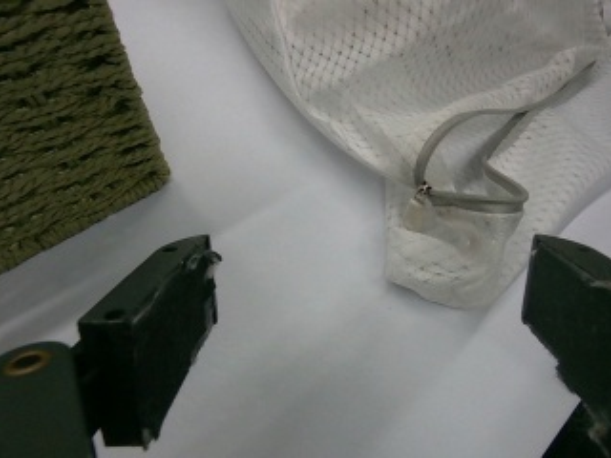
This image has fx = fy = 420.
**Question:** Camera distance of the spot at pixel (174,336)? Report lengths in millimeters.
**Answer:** ~80 millimeters.

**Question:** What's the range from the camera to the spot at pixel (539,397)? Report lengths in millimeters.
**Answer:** ~162 millimeters.

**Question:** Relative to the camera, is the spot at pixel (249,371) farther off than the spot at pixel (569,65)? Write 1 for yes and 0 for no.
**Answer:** 0

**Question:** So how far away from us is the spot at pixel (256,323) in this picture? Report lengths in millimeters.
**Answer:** ~177 millimeters.

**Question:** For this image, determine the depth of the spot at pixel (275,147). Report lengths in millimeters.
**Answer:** ~239 millimeters.

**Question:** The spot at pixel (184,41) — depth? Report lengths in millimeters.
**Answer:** ~294 millimeters.

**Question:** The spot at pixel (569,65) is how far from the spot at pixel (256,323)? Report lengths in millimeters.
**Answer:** ~284 millimeters.

